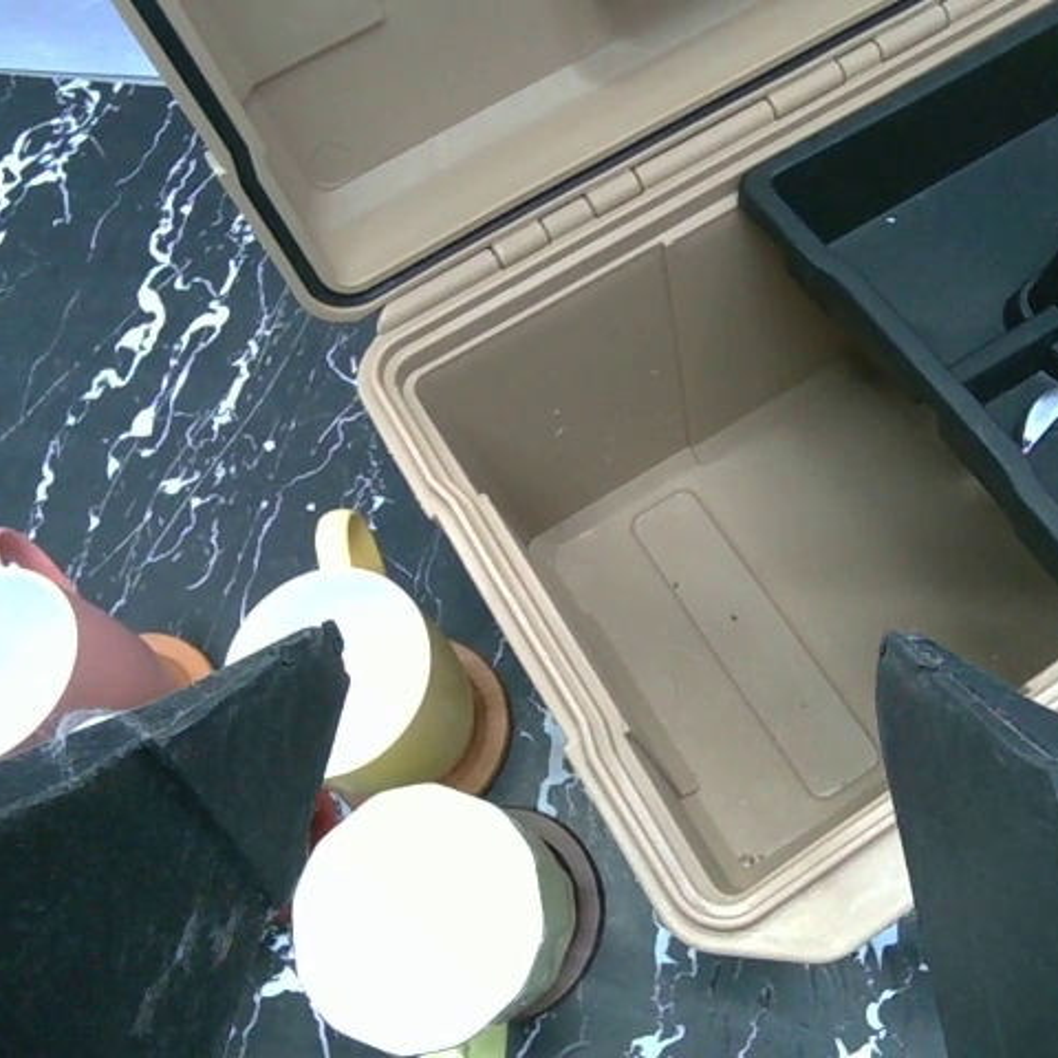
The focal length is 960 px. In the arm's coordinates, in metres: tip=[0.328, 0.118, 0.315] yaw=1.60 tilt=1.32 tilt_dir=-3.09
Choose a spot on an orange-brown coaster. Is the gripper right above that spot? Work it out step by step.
Orange-brown coaster: pixel (483, 743)
Where the gripper would land: (677, 803)
Gap right in the image ≈ -0.101 m
Gap up in the image ≈ 0.057 m
Image right, in the arm's axes = (cos(yaw), sin(yaw)) = (cos(1.60), sin(1.60)) = (-0.029, 1.000)
Image up, in the arm's axes = (-sin(yaw), cos(yaw)) = (-1.000, -0.029)
Move = gap right · image right + gap up · image up = -0.101 · (-0.029, 1.000) + 0.057 · (-1.000, -0.029) = (-0.054, -0.103) m
Target = tip + move = (0.328, 0.118) + (-0.054, -0.103) = (0.274, 0.015) m
Length of the move = √((-0.054)² + (-0.103)²) = 0.116 m
Lined up (within 0.02 m)? 0.116 ≥ 0.02, so no
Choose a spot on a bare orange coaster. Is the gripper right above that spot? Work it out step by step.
Bare orange coaster: pixel (179, 651)
Where the gripper would land: (677, 803)
Gap right in the image ≈ -0.259 m
Gap up in the image ≈ 0.108 m
Image right, in the arm's axes = (cos(yaw), sin(yaw)) = (cos(1.60), sin(1.60)) = (-0.029, 1.000)
Image up, in the arm's axes = (-sin(yaw), cos(yaw)) = (-1.000, -0.029)
Move = gap right · image right + gap up · image up = -0.259 · (-0.029, 1.000) + 0.108 · (-1.000, -0.029) = (-0.100, -0.262) m
Target = tip + move = (0.328, 0.118) + (-0.100, -0.262) = (0.228, -0.144) m
Length of the move = √((-0.100)² + (-0.262)²) = 0.280 m
Lined up (within 0.02 m)? 0.280 ≥ 0.02, so no
